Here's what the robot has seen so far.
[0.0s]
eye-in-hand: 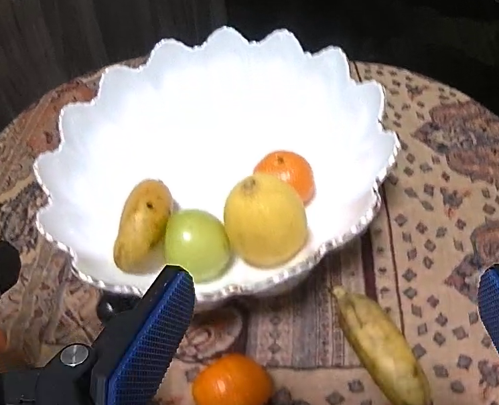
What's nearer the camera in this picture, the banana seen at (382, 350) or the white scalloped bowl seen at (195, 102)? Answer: the banana
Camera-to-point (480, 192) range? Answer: roughly 31 cm
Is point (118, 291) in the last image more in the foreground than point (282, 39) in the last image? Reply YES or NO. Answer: YES
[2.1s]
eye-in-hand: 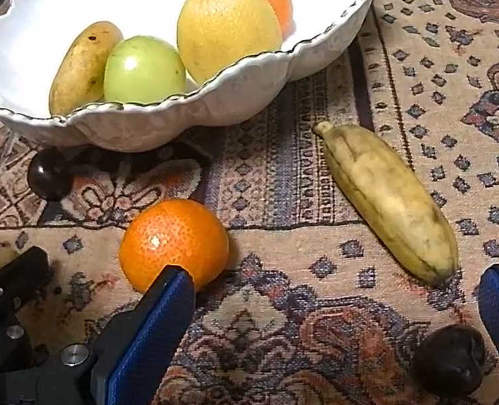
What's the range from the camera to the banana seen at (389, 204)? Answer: roughly 16 cm
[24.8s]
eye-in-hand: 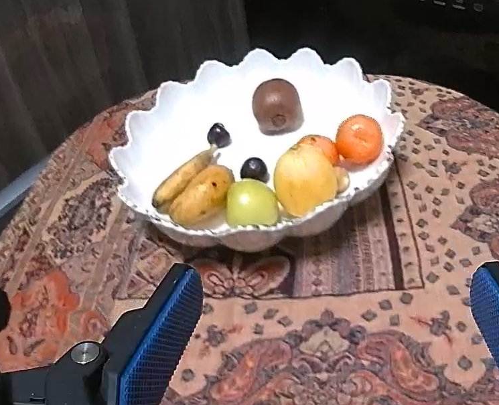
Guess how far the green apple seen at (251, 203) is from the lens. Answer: roughly 34 cm
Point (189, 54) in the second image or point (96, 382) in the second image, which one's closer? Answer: point (96, 382) in the second image
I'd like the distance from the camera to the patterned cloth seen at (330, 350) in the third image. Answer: roughly 28 cm
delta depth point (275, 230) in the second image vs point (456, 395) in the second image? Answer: roughly 7 cm
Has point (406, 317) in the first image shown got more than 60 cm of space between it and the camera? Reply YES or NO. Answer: NO
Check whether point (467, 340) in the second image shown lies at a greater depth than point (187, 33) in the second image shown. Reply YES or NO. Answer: NO
